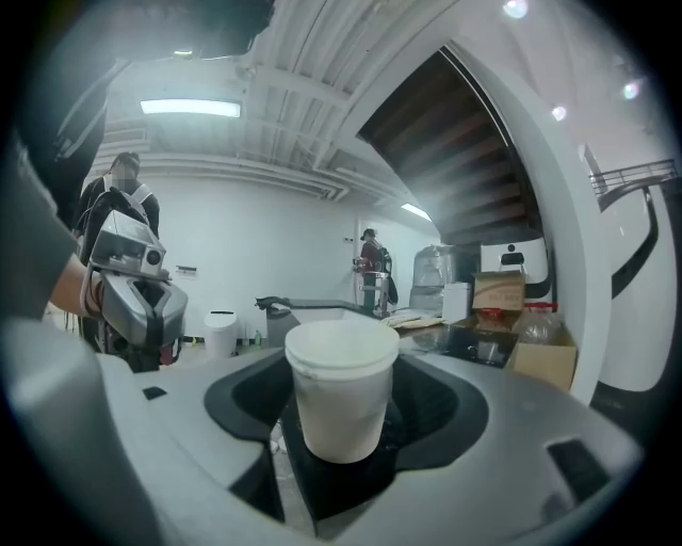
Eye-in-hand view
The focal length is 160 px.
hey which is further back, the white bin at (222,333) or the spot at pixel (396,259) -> the spot at pixel (396,259)
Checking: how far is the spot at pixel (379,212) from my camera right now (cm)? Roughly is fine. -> about 336 centimeters
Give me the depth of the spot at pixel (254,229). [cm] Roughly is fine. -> about 227 centimeters
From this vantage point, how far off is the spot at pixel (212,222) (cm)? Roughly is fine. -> about 200 centimeters
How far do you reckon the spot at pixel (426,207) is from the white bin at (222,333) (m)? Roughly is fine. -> about 2.99 meters
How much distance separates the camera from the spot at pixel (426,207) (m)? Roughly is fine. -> about 1.98 meters
